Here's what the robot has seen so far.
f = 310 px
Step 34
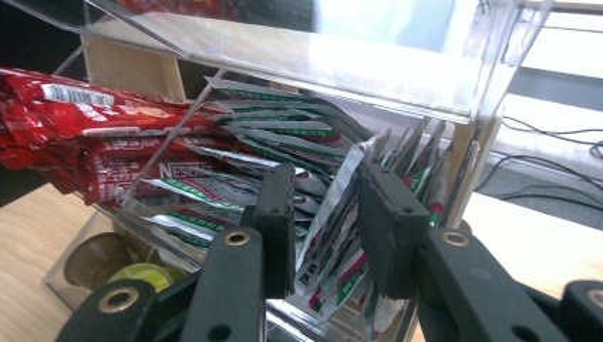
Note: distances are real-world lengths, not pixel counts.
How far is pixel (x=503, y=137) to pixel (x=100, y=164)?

approx 79.4 inches

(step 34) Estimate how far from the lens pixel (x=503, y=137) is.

About 67.9 inches from the camera.

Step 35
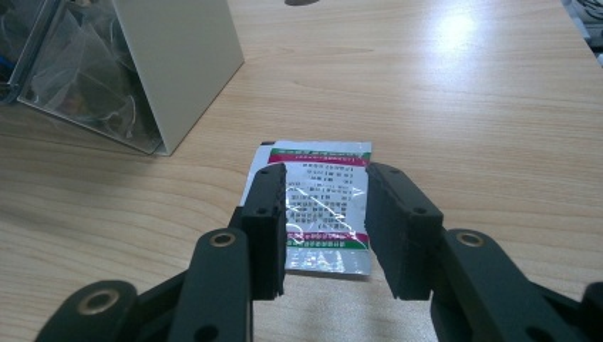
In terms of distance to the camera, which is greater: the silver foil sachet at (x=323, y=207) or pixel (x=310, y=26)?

pixel (x=310, y=26)

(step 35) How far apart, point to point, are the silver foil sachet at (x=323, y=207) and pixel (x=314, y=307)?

Roughly 1.9 inches.

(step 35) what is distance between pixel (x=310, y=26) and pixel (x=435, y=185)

Around 9.0 inches.

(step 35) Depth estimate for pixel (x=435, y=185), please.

Roughly 6.5 inches from the viewpoint.

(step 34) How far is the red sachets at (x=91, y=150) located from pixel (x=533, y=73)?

Around 72.7 inches.

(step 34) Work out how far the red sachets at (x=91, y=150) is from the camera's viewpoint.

The red sachets at (x=91, y=150) sit about 5.1 inches away.

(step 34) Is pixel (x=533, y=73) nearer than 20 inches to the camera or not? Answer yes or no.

No

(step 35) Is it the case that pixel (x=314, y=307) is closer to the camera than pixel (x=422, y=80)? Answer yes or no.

Yes

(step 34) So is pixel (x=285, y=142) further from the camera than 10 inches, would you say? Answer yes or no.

No

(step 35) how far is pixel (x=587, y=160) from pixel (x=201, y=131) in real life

~9.2 inches

